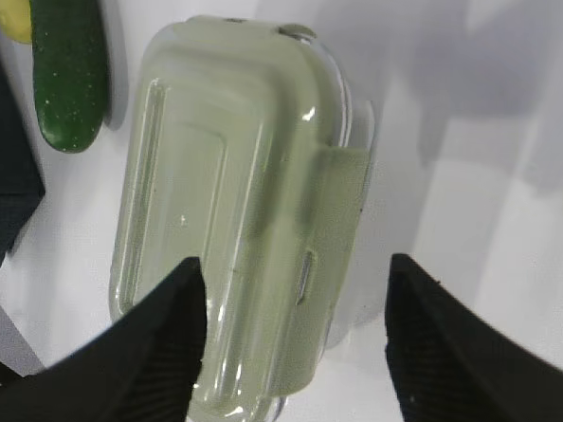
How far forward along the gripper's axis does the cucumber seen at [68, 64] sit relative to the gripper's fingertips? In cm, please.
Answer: ~19.9 cm
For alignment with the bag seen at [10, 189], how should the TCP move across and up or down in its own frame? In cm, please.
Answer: Left 21.6 cm, then down 7.9 cm
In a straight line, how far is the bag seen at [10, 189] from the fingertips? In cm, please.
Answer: ~33.3 cm
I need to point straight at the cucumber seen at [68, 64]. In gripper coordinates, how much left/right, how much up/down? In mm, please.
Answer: Left 134 mm, then up 23 mm
